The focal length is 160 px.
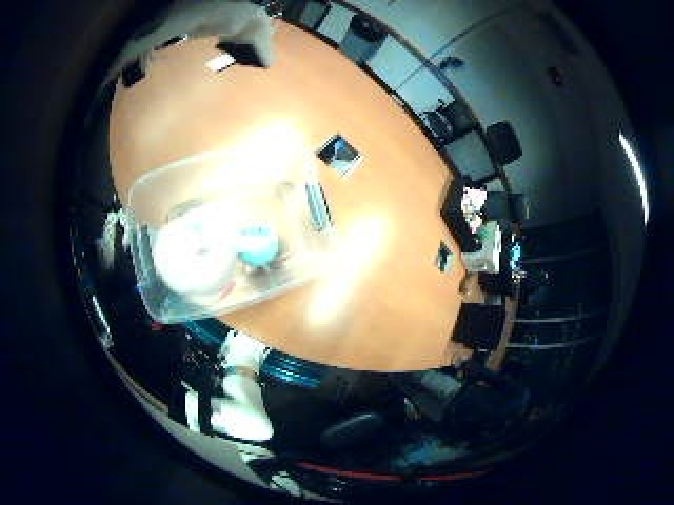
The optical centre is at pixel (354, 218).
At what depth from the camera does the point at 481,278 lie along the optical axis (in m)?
0.976

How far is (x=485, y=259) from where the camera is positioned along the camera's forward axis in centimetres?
77.1

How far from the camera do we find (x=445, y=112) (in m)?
1.928

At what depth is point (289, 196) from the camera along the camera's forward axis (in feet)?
1.517

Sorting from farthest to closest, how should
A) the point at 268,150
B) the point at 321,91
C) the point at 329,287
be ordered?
1. the point at 321,91
2. the point at 329,287
3. the point at 268,150

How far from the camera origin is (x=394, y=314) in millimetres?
579

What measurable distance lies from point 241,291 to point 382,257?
1.571 ft

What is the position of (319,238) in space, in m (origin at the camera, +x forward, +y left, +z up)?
(0.370, 0.092, -0.055)

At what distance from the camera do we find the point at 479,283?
3.359 feet

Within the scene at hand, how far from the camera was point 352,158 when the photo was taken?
61.9cm

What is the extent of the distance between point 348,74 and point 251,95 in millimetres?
586

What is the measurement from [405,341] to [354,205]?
25.78 inches

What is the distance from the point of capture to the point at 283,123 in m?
0.500

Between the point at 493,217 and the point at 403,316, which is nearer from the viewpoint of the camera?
the point at 403,316

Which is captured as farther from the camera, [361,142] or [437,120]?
[437,120]

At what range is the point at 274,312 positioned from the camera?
0.378 meters

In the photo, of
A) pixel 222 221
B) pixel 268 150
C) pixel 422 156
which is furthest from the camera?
pixel 422 156

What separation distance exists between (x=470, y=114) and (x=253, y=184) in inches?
108.03

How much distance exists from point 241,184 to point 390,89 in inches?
111.70

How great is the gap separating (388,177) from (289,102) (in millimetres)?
542

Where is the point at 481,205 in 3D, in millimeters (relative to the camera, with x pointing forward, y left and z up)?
(916, -858, 74)

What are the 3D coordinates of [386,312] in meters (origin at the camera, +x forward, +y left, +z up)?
(0.562, -0.115, -0.385)

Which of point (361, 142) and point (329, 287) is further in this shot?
point (361, 142)
